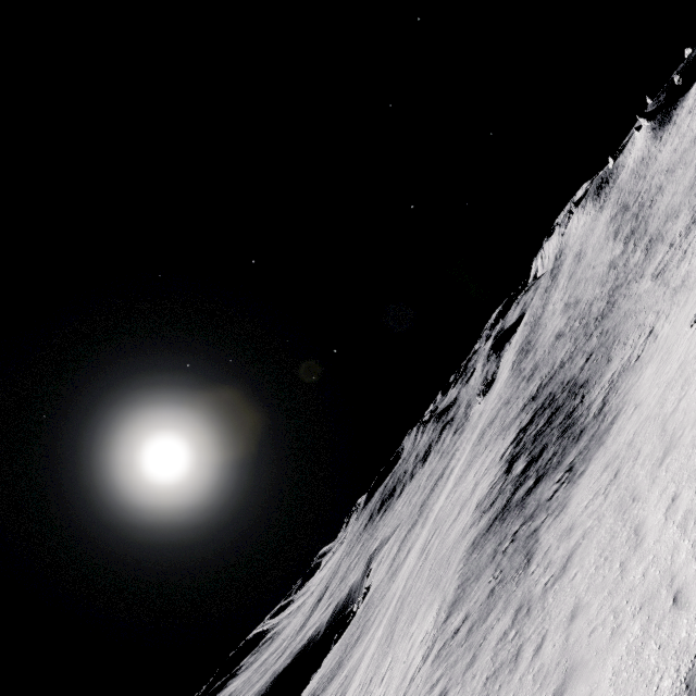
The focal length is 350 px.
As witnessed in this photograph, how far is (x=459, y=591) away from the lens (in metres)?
16.1

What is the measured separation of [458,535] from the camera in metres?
24.3

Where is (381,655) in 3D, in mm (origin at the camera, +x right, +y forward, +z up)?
(2593, 27203, -24015)

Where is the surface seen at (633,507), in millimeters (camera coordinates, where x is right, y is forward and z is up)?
(6582, 8023, -3673)

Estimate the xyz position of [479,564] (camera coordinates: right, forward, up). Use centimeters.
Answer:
(615, 1634, -1019)

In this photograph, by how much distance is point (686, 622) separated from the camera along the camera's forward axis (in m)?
4.30

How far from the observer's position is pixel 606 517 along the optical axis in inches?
358

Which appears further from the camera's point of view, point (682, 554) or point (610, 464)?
point (610, 464)

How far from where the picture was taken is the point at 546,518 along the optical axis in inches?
537

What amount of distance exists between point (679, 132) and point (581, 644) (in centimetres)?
7478

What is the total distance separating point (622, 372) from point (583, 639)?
18108 mm

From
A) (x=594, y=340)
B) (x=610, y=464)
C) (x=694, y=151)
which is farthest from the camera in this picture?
(x=694, y=151)

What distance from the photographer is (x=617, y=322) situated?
29438 millimetres

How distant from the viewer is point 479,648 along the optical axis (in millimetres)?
10547

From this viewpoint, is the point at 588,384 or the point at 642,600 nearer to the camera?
the point at 642,600

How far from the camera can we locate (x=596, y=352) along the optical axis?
2873cm

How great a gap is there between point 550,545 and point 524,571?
131 cm

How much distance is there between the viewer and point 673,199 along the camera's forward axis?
38250 millimetres

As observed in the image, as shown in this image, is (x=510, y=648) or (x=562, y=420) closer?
(x=510, y=648)

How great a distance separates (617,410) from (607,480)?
6577mm

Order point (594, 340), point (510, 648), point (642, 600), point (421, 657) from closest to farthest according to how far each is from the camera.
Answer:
point (642, 600) < point (510, 648) < point (421, 657) < point (594, 340)

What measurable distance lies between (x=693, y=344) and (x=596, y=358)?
708 inches

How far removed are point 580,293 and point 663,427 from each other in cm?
5888
